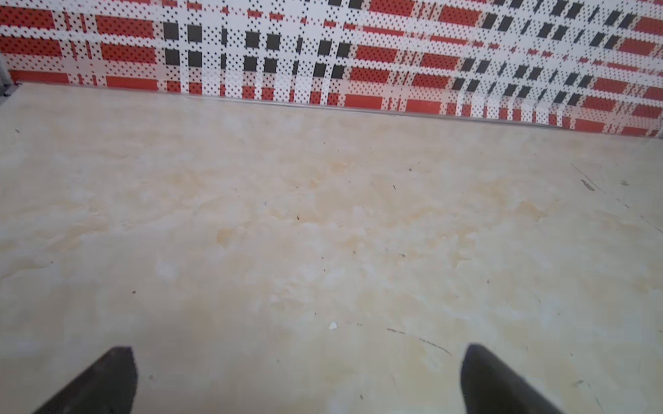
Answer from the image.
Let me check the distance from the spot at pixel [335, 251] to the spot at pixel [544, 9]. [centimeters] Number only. 53.0
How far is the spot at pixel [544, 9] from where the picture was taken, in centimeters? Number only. 55.0
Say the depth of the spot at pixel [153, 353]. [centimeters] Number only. 21.0
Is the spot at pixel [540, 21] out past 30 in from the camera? no
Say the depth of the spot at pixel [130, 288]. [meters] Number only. 0.235
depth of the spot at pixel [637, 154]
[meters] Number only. 0.626
